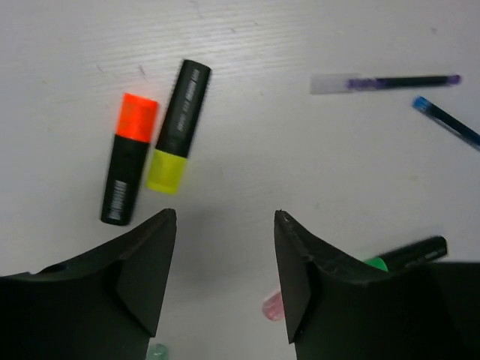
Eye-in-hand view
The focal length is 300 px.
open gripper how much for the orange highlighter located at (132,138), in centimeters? 2.5cm.
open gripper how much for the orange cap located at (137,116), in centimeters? 2.5cm.
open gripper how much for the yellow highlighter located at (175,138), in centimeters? 2.4cm.
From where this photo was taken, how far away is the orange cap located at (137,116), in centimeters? 22.1cm.
